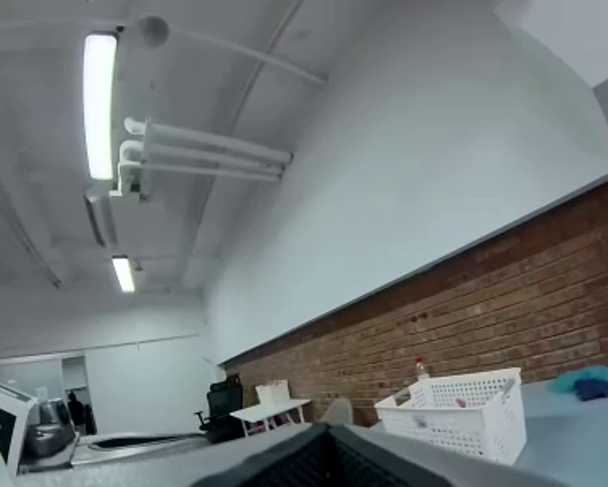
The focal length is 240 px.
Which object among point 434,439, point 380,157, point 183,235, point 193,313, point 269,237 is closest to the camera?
point 434,439

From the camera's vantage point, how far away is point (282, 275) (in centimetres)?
223.9

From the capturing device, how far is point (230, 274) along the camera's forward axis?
11.580ft

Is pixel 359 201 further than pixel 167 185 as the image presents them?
No

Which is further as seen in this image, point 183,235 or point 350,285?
point 183,235

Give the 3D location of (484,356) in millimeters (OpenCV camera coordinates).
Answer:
(852, 492, 887)

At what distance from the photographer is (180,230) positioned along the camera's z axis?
3.512 metres

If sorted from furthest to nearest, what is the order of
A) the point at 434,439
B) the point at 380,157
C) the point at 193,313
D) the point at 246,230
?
the point at 193,313 > the point at 246,230 > the point at 380,157 > the point at 434,439

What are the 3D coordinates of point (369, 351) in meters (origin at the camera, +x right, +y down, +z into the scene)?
(0.439, 0.713, 1.480)

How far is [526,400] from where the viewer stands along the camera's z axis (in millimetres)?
573

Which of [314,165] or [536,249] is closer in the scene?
[536,249]

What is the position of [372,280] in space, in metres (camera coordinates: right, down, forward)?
(0.395, 0.205, 1.359)

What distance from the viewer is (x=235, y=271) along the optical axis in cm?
334.8

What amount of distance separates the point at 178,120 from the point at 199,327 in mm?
4010

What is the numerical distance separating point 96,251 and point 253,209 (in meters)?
2.010

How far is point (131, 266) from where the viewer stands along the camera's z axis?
10.773 feet

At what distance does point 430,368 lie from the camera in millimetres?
1104

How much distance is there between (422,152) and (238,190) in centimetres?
223.9

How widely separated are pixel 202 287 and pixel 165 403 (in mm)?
2522

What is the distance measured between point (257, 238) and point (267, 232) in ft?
0.823

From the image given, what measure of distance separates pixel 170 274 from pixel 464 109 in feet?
16.535

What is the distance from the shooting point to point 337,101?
69.14 inches

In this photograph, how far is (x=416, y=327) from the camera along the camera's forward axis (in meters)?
1.223
